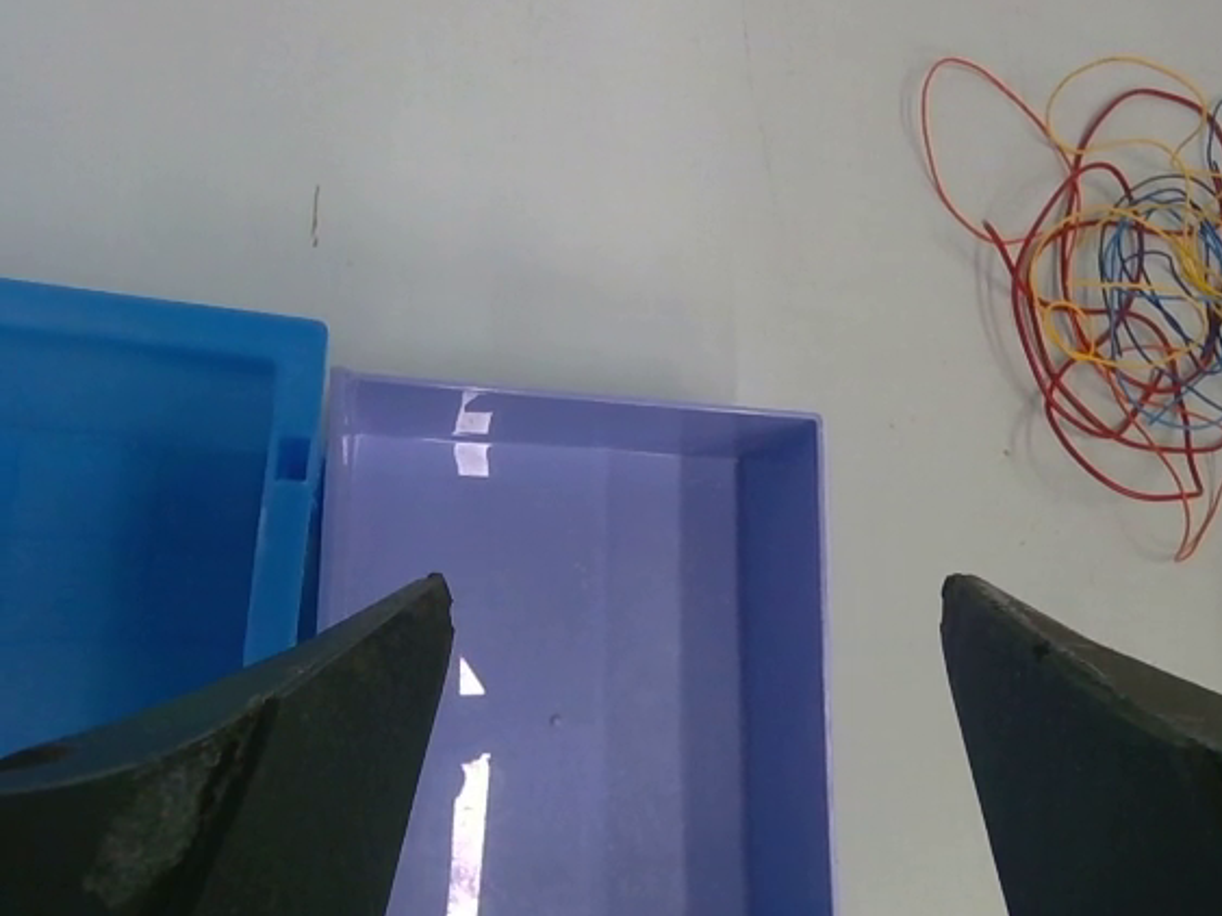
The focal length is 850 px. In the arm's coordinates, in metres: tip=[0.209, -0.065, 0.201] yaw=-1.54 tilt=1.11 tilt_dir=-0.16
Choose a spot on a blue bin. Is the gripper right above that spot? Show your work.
Blue bin: pixel (161, 459)
Spot straight below the gripper: (517, 624)
Gap right in the picture ≈ -0.124 m
Gap up in the picture ≈ 0.054 m
Picture right, in the arm's axes = (cos(yaw), sin(yaw)) = (cos(-1.54), sin(-1.54)) = (0.031, -1.000)
Picture up, in the arm's axes = (-sin(yaw), cos(yaw)) = (1.000, 0.031)
Move = gap right * picture right + gap up * picture up = -0.124 * (0.031, -1.000) + 0.054 * (1.000, 0.031) = (0.050, 0.126) m
Target = tip + move = (0.209, -0.065) + (0.050, 0.126) = (0.259, 0.061) m
Length of the move = sqrt(0.050^2 + 0.126^2) = 0.136 m
Lined up (within 0.02 m)? 0.136 >= 0.02, so no
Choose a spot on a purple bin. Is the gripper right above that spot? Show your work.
Purple bin: pixel (619, 834)
Spot straight below the gripper: (517, 624)
Gap right in the picture ≈ 0.042 m
Gap up in the picture ≈ -0.080 m
Picture right, in the arm's axes = (cos(yaw), sin(yaw)) = (cos(-1.54), sin(-1.54)) = (0.031, -1.000)
Picture up, in the arm's axes = (-sin(yaw), cos(yaw)) = (1.000, 0.031)
Move = gap right * picture right + gap up * picture up = 0.042 * (0.031, -1.000) + (-0.080) * (1.000, 0.031) = (-0.079, -0.044) m
Target = tip + move = (0.209, -0.065) + (-0.079, -0.044) = (0.130, -0.109) m
Length of the move = sqrt((-0.079)^2 + (-0.044)^2) = 0.090 m
Lined up (within 0.02 m)? 0.090 >= 0.02, so no
